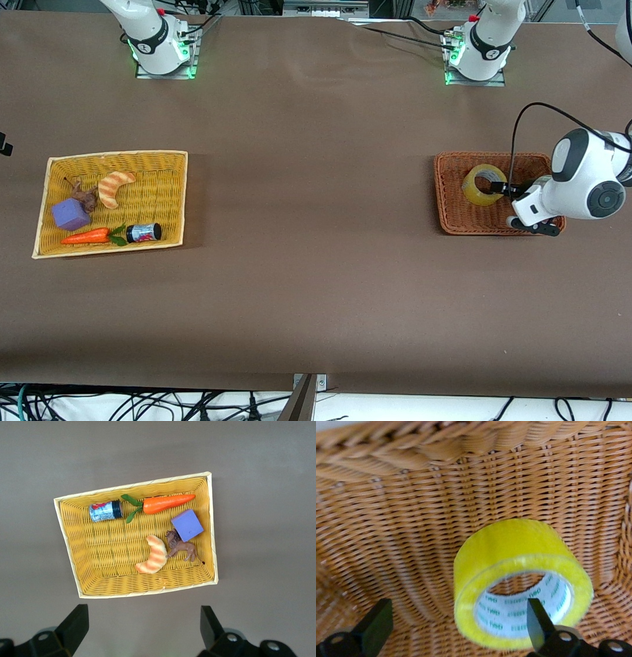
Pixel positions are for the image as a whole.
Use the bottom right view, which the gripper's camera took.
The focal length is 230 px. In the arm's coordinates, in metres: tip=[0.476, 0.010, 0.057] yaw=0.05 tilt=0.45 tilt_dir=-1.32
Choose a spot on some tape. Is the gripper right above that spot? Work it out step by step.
Tape: at (515, 550)
Going straight down, the gripper lands at: (459, 593)
Offset right in the image ≈ 0.042 m
Offset up in the image ≈ 0.032 m
Image right, in the arm's axes = (cos(yaw), sin(yaw)) = (cos(0.05), sin(0.05)) = (0.999, 0.050)
Image up, in the arm's axes = (-sin(yaw), cos(yaw)) = (-0.050, 0.999)
Move = offset right × image right + offset up × image up = 0.042 × (0.999, 0.050) + 0.032 × (-0.050, 0.999) = (0.040, 0.034) m
Goal = tip + move = (0.476, 0.010) + (0.040, 0.034) = (0.516, 0.044) m
Distance to move = √(0.040² + 0.034²) = 0.052 m
Lined up (within 0.02 m)? 0.052 ≥ 0.02, so no
